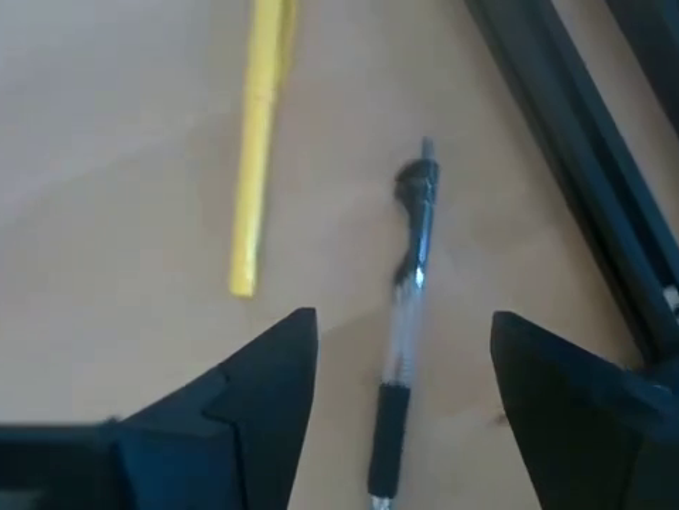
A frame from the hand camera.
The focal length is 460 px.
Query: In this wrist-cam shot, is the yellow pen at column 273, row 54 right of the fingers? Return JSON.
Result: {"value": false}
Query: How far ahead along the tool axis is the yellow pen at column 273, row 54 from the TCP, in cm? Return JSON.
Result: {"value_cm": 10.6}
